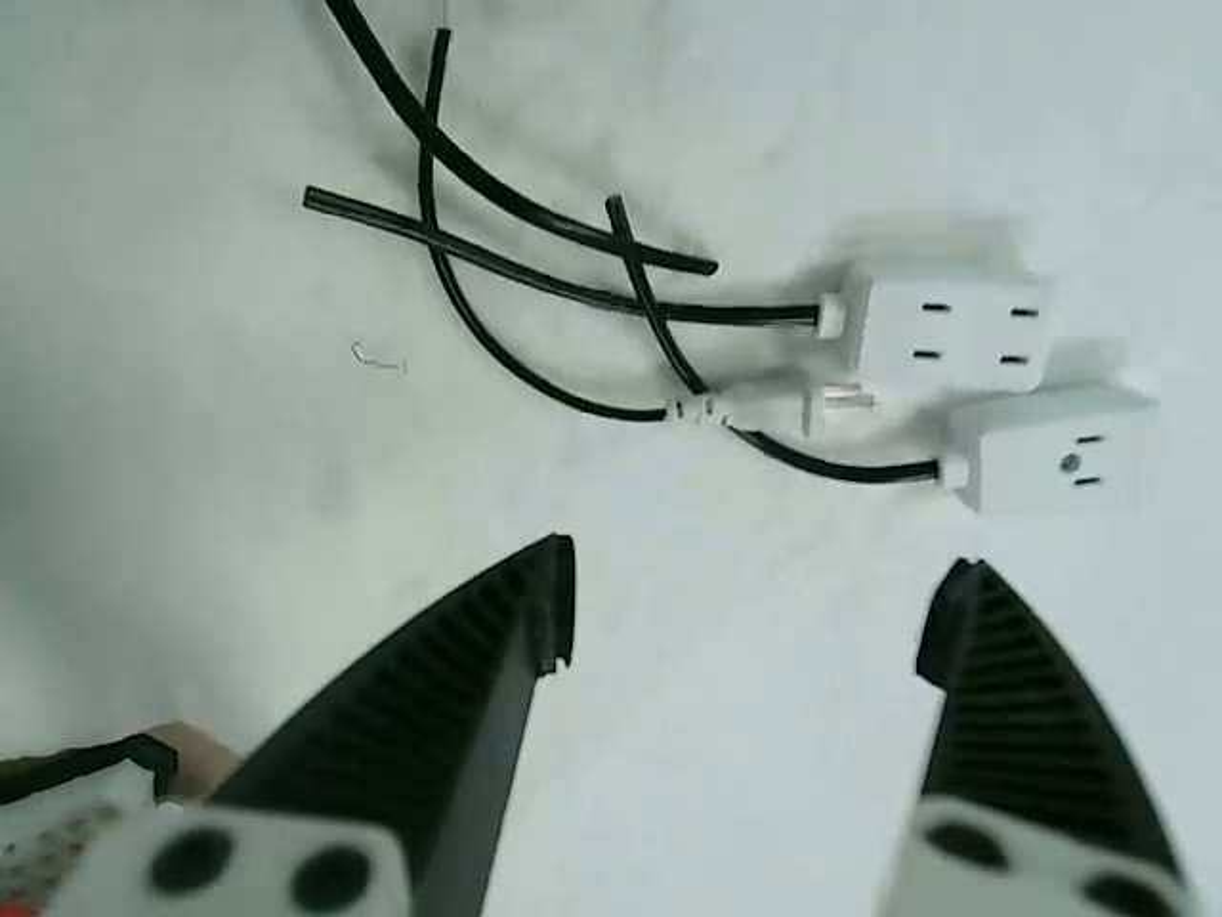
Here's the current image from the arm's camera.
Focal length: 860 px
Length of the plug at (1054, 449) (longest side), in cm? Answer: Roughly 5.3 centimeters.
Estimate the plug at (1054, 449)'s real width, not how big it looks in the image. [cm] Answer: Roughly 3.1 centimeters.
